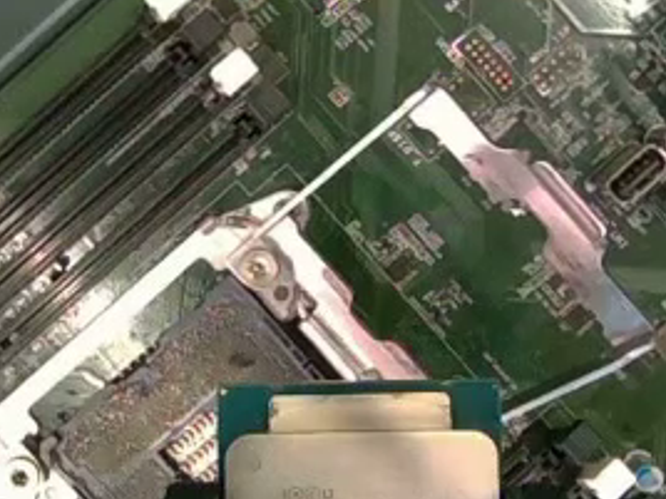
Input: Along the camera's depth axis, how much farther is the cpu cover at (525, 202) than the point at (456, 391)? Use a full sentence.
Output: The range offset of the cpu cover at (525, 202) beyond the point at (456, 391) is 5.2 cm.
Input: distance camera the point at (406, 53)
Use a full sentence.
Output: Measured from the camera, the point at (406, 53) is 21.6 cm away.
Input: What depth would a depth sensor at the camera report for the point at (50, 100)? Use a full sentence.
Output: Looking through the camera, the point at (50, 100) is about 21.3 cm away.
